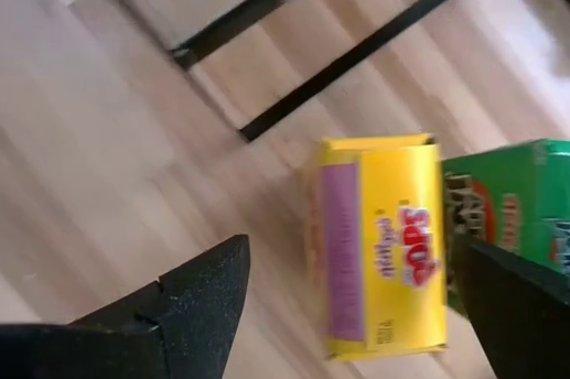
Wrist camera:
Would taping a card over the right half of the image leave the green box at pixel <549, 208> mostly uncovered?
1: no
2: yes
1: no
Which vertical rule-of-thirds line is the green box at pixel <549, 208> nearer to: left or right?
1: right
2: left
1: right
